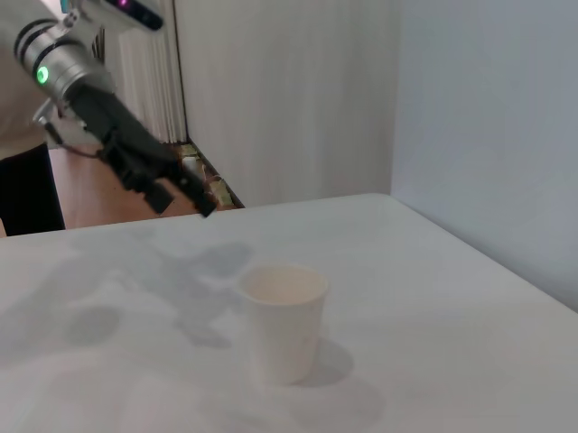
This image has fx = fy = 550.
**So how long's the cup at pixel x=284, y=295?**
Approximately 0.092 m.

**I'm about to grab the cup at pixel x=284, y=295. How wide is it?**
Approximately 0.055 m.

